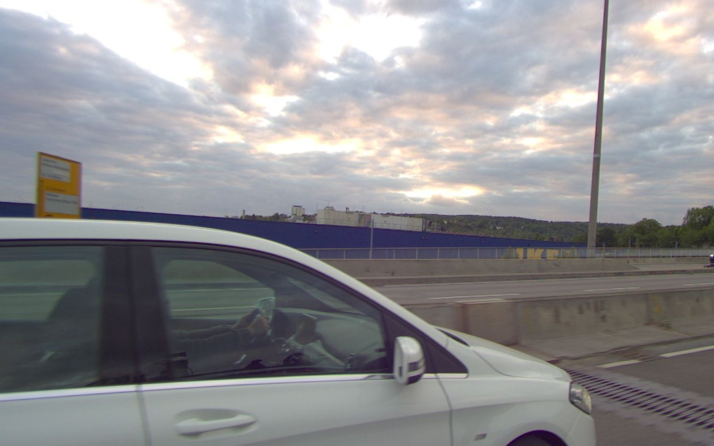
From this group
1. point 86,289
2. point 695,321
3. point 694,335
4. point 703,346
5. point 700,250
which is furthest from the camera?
point 700,250

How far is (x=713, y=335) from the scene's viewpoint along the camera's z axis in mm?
7872

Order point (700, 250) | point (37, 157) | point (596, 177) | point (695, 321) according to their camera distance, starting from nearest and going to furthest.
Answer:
1. point (695, 321)
2. point (37, 157)
3. point (596, 177)
4. point (700, 250)

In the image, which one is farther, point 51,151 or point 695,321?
point 51,151

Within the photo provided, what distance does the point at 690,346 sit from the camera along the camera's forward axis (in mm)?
7050

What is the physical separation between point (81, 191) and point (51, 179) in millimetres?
2135

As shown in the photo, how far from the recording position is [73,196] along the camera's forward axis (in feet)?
83.9

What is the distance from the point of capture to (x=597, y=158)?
4519 centimetres

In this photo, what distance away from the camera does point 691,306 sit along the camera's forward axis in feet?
29.8

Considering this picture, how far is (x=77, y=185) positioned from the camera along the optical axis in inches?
1019

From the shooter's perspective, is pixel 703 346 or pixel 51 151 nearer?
pixel 703 346

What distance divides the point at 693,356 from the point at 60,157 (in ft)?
89.4

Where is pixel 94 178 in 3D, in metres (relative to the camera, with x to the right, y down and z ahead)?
(-13.85, -2.19, 26.10)

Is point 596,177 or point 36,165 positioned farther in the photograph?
point 596,177

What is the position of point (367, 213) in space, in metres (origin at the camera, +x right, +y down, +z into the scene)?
(1.91, -1.36, 78.45)

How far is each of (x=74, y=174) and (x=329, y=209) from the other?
49139 millimetres

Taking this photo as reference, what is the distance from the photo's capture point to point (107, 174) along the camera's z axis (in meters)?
26.1

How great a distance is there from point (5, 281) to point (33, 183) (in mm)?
26495

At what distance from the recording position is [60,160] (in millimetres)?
24606

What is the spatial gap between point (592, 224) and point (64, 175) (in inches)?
1710

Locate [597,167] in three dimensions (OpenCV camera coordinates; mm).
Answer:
(24236, -5306, 45082)

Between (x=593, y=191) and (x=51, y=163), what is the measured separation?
44.0 m

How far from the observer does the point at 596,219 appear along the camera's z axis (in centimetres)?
4488
